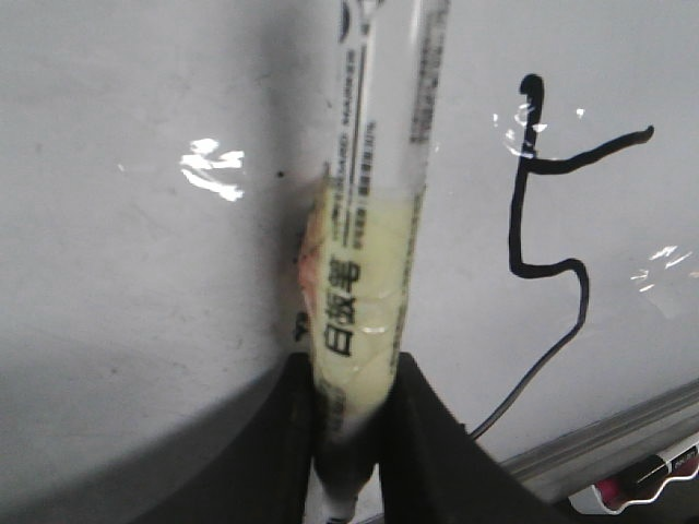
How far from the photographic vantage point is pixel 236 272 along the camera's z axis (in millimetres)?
100

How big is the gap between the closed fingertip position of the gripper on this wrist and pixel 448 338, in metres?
0.034

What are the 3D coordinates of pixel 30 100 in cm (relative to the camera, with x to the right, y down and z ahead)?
(-4.9, -2.1, 8.3)

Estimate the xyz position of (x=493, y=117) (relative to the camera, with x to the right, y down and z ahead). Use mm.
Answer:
(31, -27, 119)

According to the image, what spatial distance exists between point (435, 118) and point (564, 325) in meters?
0.082

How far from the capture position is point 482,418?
0.510 ft

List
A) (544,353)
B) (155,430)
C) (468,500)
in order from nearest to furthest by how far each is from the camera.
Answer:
(468,500)
(155,430)
(544,353)

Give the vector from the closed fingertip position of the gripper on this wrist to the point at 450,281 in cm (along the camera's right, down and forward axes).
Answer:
(2.5, -2.3, 1.4)

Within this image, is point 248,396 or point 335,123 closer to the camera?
point 335,123

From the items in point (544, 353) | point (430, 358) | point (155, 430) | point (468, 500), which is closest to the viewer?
point (468, 500)

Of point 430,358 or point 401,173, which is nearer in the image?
point 401,173

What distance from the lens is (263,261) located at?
0.334 feet

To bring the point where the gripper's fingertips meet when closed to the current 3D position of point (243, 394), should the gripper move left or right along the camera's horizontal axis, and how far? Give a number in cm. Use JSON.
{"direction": "left", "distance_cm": 2.2}

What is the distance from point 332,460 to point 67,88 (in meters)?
0.074

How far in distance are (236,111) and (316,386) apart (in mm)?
49

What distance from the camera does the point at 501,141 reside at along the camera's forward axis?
4.82 inches

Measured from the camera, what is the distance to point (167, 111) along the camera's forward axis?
0.087 metres

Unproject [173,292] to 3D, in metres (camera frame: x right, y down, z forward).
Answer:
(-0.032, 0.009, 0.097)

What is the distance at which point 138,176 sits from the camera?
0.088 meters

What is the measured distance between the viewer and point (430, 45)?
68mm

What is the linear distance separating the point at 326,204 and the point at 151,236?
3.2 centimetres

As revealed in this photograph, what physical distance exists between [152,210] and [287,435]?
0.140 feet

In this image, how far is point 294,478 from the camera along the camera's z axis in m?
0.070

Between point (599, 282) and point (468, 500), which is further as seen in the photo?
point (599, 282)

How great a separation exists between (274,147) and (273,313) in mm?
33

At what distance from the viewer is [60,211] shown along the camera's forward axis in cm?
8.6

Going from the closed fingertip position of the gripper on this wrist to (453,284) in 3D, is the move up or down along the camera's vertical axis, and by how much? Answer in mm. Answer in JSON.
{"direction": "up", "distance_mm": 22}
